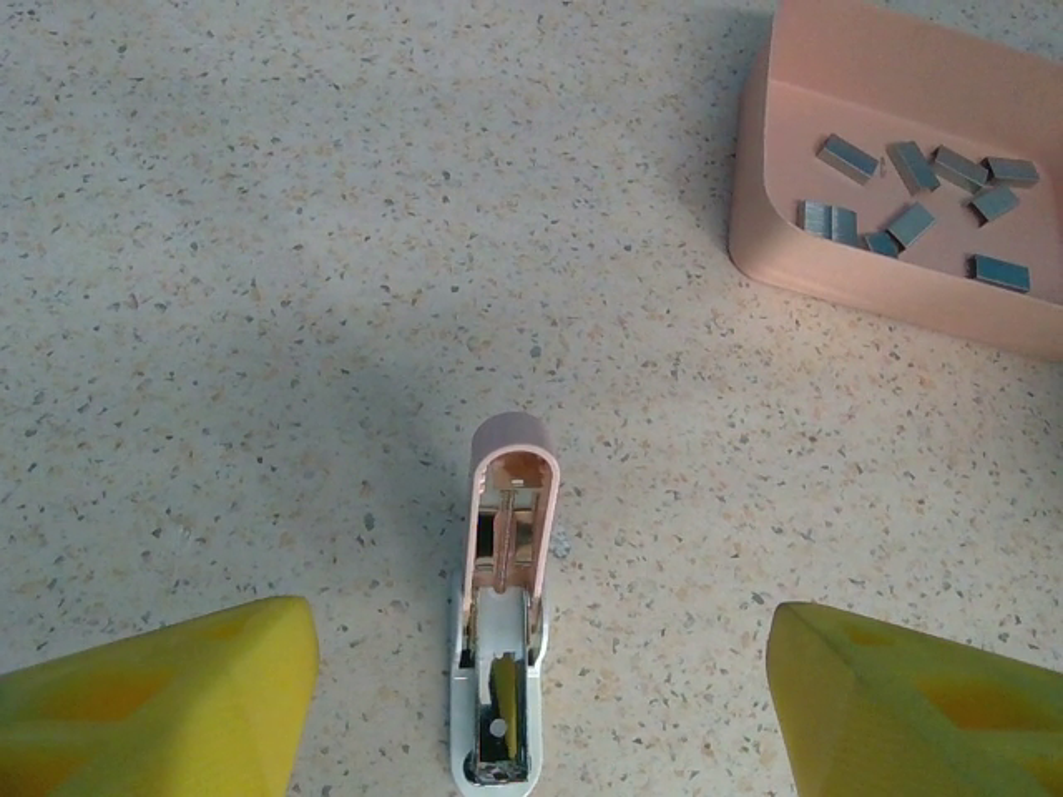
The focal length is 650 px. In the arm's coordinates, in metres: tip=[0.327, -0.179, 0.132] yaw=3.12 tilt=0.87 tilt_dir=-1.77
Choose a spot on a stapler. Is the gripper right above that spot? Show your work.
Stapler: at (500, 598)
Where the gripper would land: (469, 643)
Offset right in the picture: about 0.008 m
Offset up in the picture: about 0.013 m
Picture right, in the arm's axes = (cos(yaw), sin(yaw)) = (cos(3.12), sin(3.12)) = (-1.000, 0.022)
Picture up, in the arm's axes = (-sin(yaw), cos(yaw)) = (-0.022, -1.000)
Move = offset right * picture right + offset up * picture up = 0.008 * (-1.000, 0.022) + 0.013 * (-0.022, -1.000) = (-0.008, -0.013) m
New position = tip + move = (0.327, -0.179) + (-0.008, -0.013) = (0.319, -0.192) m
Distance to move = sqrt((-0.008)^2 + (-0.013)^2) = 0.015 m
Lined up (within 0.02 m)? 0.015 < 0.02, so yes
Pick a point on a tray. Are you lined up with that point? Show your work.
Tray: at (861, 73)
Where the gripper would land: (469, 643)
Offset right in the picture: about 0.173 m
Offset up in the picture: about 0.253 m
Picture right, in the arm's axes = (cos(yaw), sin(yaw)) = (cos(3.12), sin(3.12)) = (-1.000, 0.022)
Picture up, in the arm's axes = (-sin(yaw), cos(yaw)) = (-0.022, -1.000)
Move = offset right * picture right + offset up * picture up = 0.173 * (-1.000, 0.022) + 0.253 * (-0.022, -1.000) = (-0.179, -0.249) m
New position = tip + move = (0.327, -0.179) + (-0.179, -0.249) = (0.148, -0.428) m
Distance to move = sqrt((-0.179)^2 + (-0.249)^2) = 0.307 m
Lined up (within 0.02 m)? 0.307 >= 0.02, so no
